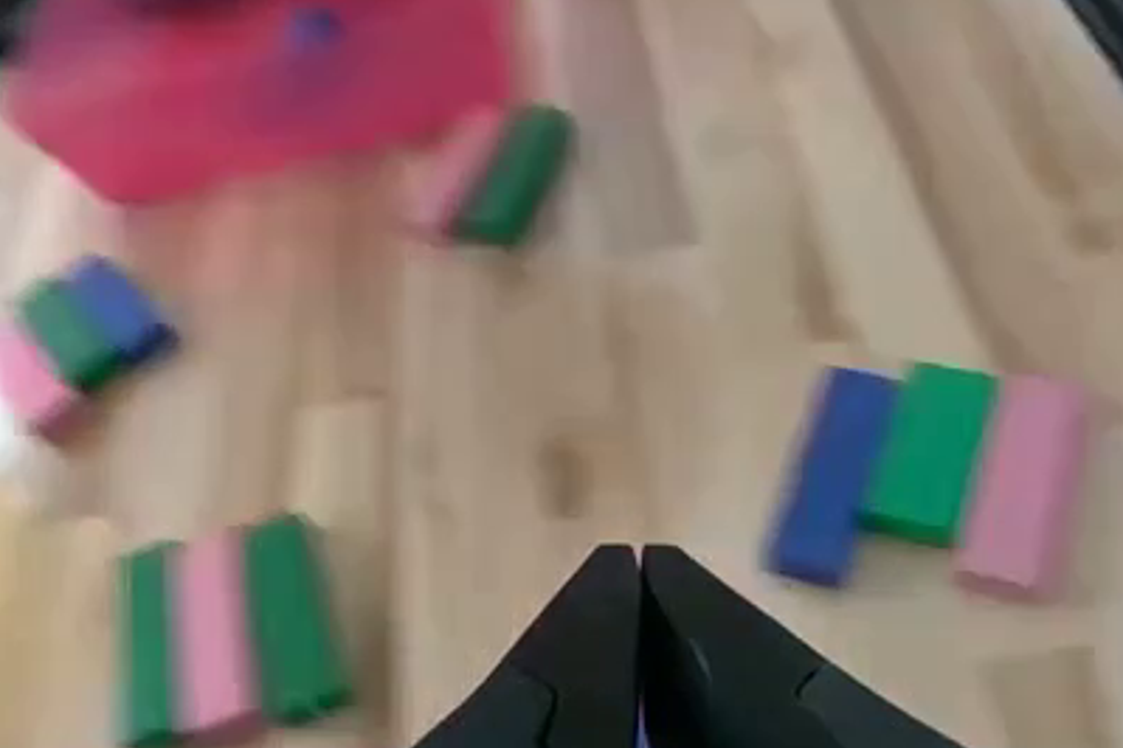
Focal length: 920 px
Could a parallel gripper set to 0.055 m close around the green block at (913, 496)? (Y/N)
Y
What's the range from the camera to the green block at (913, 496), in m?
0.29
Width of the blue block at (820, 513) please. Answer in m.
0.02
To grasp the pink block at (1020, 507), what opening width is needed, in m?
0.03
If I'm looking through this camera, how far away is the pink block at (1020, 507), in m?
0.29
